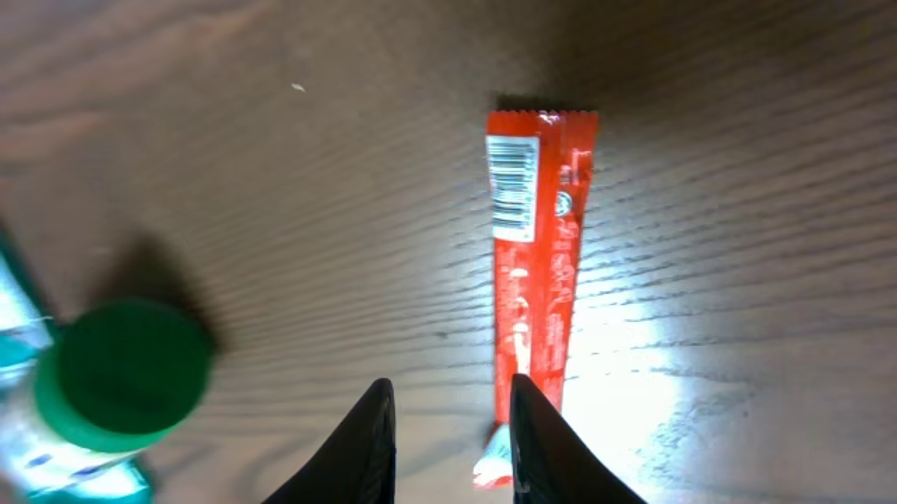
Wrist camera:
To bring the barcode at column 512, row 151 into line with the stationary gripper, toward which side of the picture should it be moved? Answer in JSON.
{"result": "left"}

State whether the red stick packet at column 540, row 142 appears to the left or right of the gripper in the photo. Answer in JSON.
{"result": "right"}

